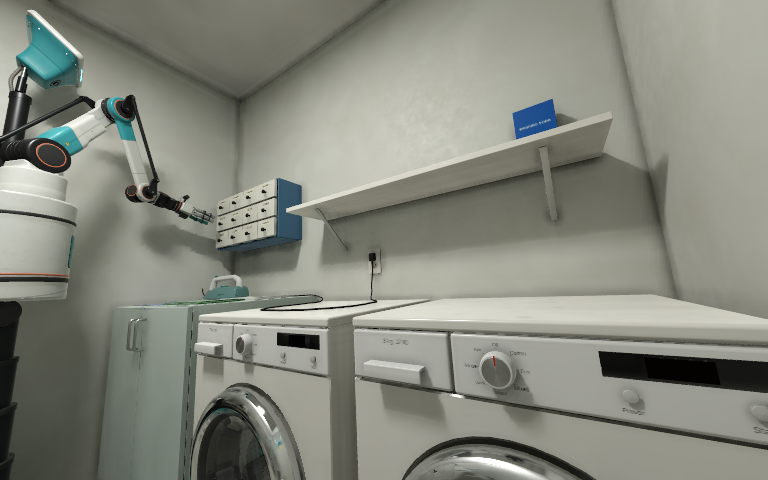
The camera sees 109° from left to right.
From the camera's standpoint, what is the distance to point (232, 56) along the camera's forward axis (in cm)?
171.6

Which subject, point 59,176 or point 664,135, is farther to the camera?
point 59,176

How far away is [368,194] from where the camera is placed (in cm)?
109.9

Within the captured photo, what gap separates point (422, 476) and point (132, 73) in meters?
2.33

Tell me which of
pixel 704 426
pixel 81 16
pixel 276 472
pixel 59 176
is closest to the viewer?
pixel 704 426

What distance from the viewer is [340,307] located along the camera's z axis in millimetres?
868

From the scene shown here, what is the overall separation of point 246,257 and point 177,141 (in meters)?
0.84

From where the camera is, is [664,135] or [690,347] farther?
[664,135]

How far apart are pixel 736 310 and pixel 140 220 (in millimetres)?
2251

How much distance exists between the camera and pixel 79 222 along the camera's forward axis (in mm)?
1330

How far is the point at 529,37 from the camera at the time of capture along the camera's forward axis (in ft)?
3.33

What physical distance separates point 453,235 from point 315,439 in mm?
796

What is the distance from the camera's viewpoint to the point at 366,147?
54.72 inches

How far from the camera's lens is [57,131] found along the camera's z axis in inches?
40.96

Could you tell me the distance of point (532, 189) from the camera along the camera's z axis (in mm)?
957

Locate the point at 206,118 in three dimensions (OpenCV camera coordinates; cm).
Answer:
(-123.3, -84.4, 190.7)

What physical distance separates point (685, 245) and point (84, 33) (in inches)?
104.22

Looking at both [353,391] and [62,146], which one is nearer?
[353,391]

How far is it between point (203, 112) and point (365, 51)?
1.23 m

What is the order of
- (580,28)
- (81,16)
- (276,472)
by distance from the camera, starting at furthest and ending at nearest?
(81,16) → (580,28) → (276,472)

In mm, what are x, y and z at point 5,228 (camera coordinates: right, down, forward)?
(-1156, -35, 838)

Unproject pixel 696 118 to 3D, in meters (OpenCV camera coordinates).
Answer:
(0.590, -0.229, 0.518)

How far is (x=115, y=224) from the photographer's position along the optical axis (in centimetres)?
143.8
